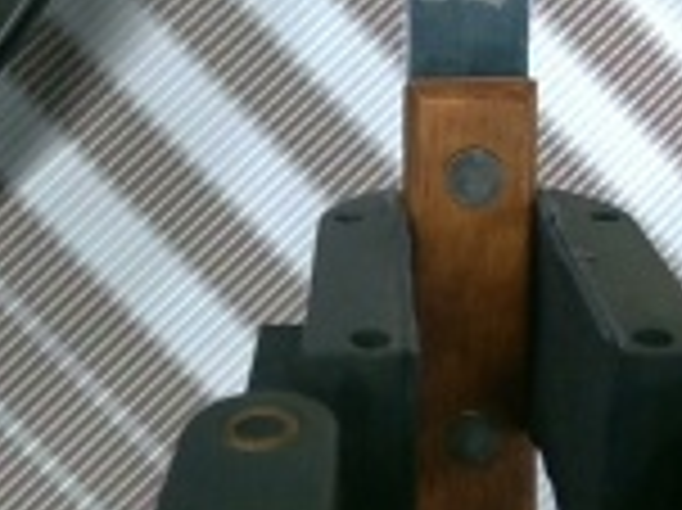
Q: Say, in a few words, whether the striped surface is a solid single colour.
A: No, it's striped.
Q: Work out how far the spot @ (471, 2) is from the camera's viewpoint. Report lengths in centimeters.
A: 8.9
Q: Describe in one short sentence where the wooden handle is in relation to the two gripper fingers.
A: The wooden handle is between the two dark gripper fingers.
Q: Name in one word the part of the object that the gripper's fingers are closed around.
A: Handle
Q: What distance is point (471, 440) from the camera at, in centimeters?
A: 9.2
Q: What's the distance to point (65, 101) from the camera position, in centimeters?
A: 15.8
